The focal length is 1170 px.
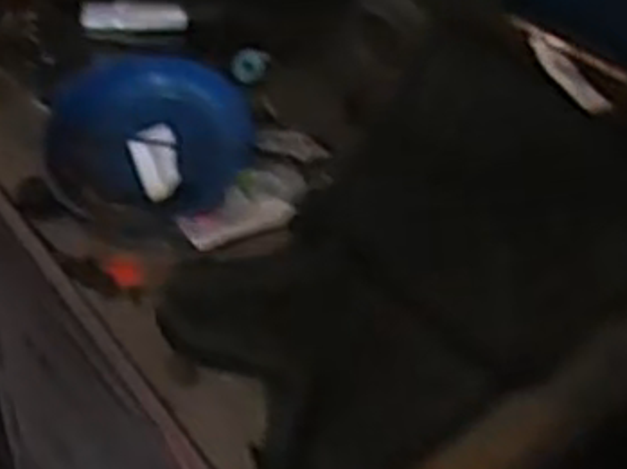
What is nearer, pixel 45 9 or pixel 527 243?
pixel 527 243

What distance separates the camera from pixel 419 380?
72.1 centimetres

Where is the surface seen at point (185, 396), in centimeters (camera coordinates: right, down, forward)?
(-7.6, 9.6, 71.0)

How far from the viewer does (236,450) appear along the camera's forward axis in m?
0.686

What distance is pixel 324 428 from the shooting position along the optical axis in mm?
697

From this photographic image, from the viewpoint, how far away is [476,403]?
2.350ft

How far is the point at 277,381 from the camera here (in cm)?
70.7

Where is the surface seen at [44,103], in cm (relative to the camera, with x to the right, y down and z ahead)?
(-19.5, -9.4, 83.6)

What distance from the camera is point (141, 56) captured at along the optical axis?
0.863m

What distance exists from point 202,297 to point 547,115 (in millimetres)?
266

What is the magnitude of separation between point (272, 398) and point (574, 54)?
33.0cm

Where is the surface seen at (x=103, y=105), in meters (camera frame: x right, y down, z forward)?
(-0.151, -0.093, 0.834)

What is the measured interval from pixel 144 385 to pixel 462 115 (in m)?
0.277

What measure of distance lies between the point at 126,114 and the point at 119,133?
0.016 metres

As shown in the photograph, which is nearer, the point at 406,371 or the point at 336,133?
the point at 406,371

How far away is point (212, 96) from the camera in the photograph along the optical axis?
0.800 meters

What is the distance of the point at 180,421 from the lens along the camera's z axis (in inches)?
27.24

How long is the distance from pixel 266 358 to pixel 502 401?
143 millimetres

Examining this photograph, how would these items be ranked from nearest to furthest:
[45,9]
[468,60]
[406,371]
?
1. [406,371]
2. [468,60]
3. [45,9]

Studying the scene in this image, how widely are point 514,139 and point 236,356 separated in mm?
241

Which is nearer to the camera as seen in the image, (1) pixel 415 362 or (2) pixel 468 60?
(1) pixel 415 362

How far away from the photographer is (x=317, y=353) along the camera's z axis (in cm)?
71.9

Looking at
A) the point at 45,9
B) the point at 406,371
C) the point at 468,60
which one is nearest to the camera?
the point at 406,371
